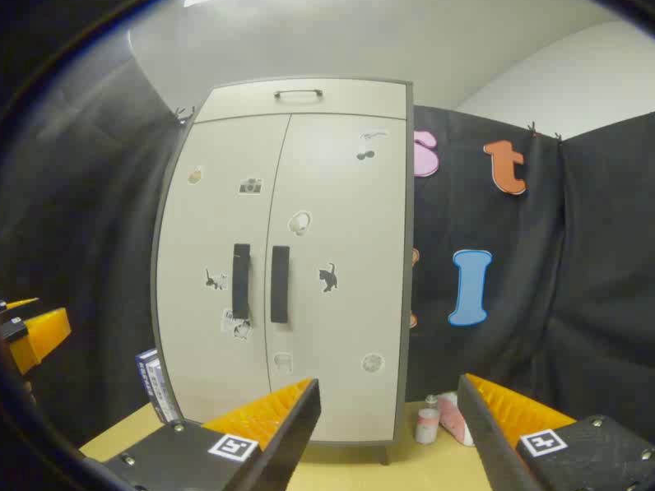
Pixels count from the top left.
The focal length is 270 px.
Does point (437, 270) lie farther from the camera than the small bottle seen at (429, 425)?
yes

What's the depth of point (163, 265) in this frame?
approx. 0.494 m

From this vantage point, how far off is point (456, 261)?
approx. 0.851 m

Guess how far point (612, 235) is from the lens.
approx. 0.530 m

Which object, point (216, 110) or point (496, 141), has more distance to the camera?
point (496, 141)

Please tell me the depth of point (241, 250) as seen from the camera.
approx. 0.459 m

